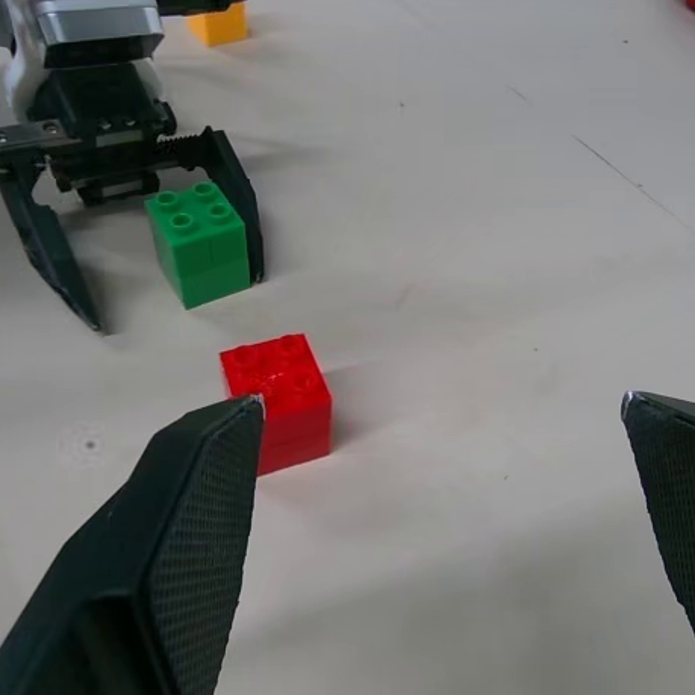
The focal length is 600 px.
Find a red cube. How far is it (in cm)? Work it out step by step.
Pixel: (279, 370)
Edge pixels: (261, 342), (301, 461)
Apparent size = √((301 - 261)² + (461 - 342)²) = 126 px
Actual size ≈ 4.4 cm
Distance from the camera = focal length × actual size / apparent size = 600 × 4.4 / 126 = 21.0 cm
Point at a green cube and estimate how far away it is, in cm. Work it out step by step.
Pixel: (199, 230)
Edge pixels: (189, 190), (214, 299)
Apparent size = √((214 - 189)² + (299 - 190)²) = 112 px
Actual size ≈ 4.6 cm
Distance from the camera = focal length × actual size / apparent size = 600 × 4.6 / 112 = 24.6 cm
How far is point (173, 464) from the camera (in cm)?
7.2
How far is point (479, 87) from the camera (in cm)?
41.4
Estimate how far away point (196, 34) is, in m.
0.400
